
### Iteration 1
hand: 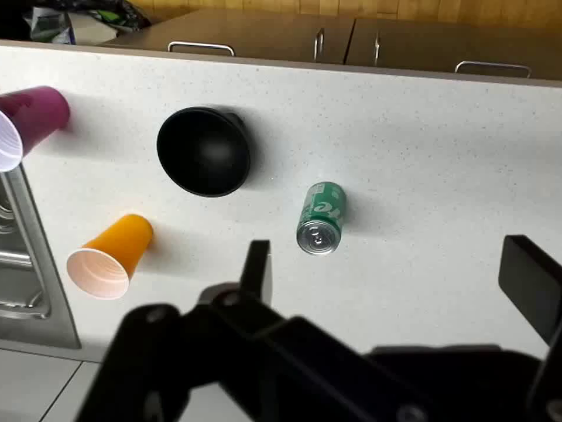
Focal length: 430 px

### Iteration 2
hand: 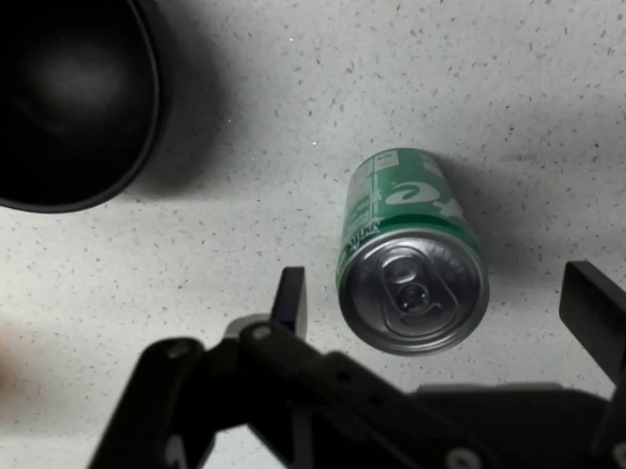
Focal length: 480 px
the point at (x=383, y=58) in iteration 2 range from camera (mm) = 233
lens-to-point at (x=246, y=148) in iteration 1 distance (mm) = 534

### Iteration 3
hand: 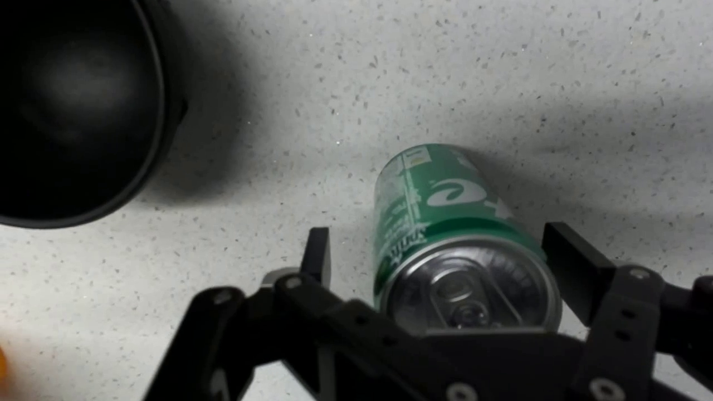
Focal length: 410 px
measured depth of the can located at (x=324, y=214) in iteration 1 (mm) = 529

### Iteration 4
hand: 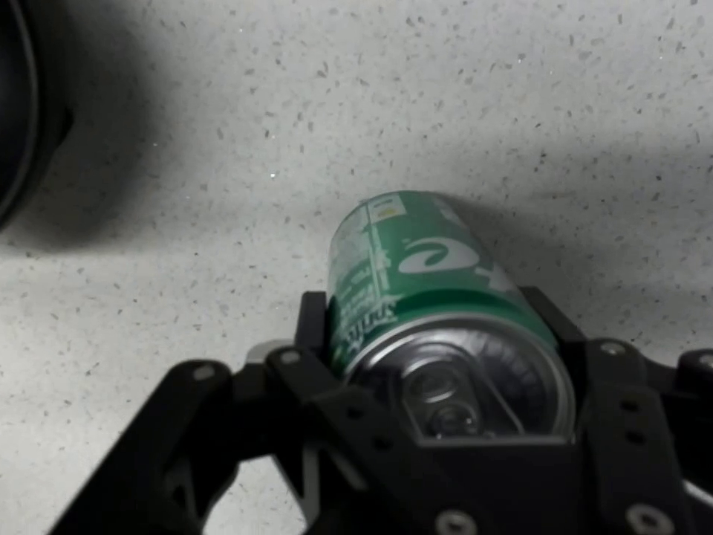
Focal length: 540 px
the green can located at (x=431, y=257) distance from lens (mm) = 149
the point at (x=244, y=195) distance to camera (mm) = 211
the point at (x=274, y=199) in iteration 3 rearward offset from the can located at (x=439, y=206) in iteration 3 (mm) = 84

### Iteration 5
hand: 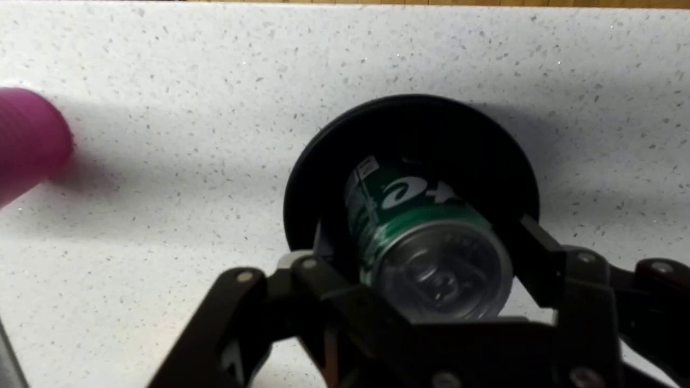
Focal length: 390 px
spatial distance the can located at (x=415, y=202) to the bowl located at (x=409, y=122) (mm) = 56
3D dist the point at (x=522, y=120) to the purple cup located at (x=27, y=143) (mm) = 278
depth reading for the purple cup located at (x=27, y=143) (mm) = 217
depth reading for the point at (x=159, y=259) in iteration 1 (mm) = 738
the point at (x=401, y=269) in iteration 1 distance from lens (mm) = 658
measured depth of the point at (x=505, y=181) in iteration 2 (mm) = 252
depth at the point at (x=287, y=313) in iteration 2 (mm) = 129
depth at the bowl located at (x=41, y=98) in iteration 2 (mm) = 249
